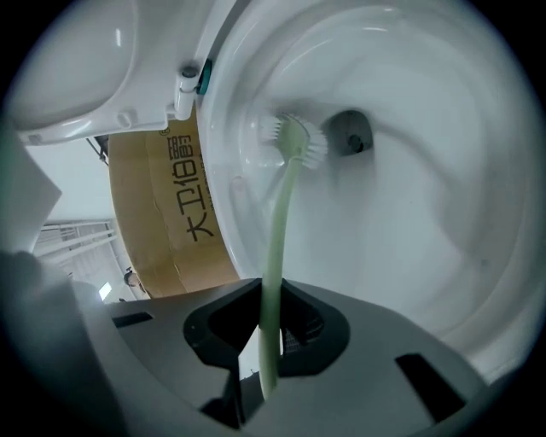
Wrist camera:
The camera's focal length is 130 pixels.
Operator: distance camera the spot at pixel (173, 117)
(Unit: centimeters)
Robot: 15.3 centimeters
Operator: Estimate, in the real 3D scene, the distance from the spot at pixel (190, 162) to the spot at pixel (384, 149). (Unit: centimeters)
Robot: 47.6 centimeters
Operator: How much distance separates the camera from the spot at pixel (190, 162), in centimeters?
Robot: 35.0 centimeters
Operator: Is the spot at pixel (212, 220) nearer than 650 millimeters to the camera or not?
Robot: yes
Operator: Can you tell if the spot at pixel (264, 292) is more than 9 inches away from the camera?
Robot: no
